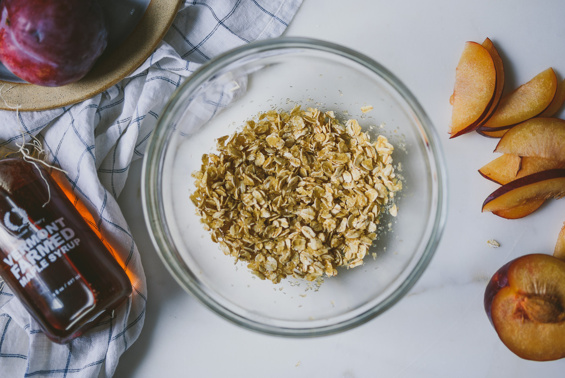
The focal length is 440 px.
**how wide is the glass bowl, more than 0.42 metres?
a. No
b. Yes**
a. No

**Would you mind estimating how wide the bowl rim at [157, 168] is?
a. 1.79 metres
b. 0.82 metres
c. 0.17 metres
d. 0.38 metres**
c. 0.17 metres

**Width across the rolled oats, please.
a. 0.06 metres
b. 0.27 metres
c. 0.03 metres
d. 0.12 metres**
d. 0.12 metres

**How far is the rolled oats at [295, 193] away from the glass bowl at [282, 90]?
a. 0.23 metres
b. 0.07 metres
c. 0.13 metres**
b. 0.07 metres

